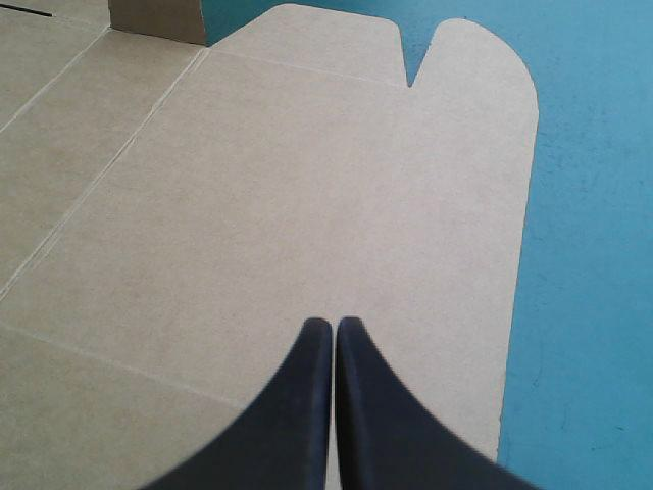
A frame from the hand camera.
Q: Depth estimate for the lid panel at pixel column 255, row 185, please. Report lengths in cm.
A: 34.8
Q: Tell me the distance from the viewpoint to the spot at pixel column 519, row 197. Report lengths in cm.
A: 34.7
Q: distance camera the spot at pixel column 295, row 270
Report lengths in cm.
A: 30.7
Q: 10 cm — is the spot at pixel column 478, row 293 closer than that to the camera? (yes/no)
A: No
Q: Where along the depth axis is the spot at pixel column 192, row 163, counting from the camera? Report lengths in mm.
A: 359
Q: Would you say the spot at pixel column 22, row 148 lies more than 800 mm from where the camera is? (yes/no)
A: No
